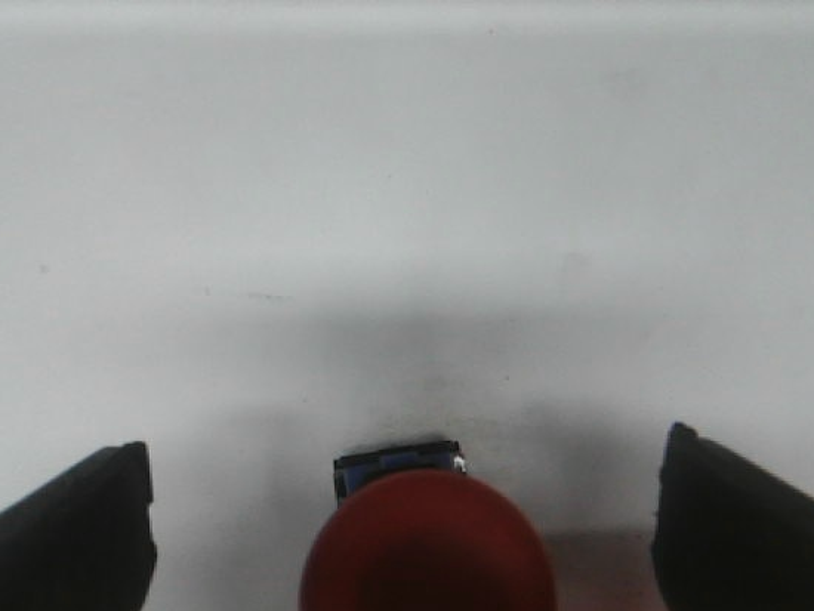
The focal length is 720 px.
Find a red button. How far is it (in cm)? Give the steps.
Position in the image: (429, 607)
Edge pixels: (302, 589), (552, 589)
Size in pixels = 552 − 302 = 250 px
Actual size ≈ 3.9 cm
Depth = focal length × actual size / size in pixels = 720 × 3.9 / 250 = 11.2 cm
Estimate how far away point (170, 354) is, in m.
0.187
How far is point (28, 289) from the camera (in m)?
0.187
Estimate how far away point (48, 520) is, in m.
0.086
